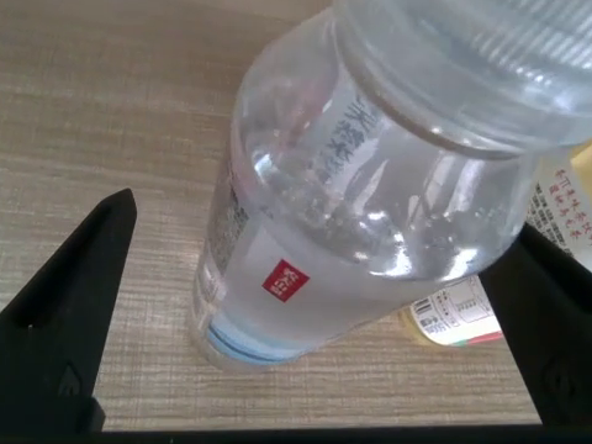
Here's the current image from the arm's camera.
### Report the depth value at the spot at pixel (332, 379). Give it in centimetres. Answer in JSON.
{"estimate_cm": 21.0}

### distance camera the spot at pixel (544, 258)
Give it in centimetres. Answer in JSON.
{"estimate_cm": 9.2}

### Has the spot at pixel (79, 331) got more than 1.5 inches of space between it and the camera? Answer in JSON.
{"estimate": true}

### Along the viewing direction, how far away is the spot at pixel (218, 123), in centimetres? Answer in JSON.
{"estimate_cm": 25.6}

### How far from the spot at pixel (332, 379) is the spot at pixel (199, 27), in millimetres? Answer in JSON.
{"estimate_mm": 249}

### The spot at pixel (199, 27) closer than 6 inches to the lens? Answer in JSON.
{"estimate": false}

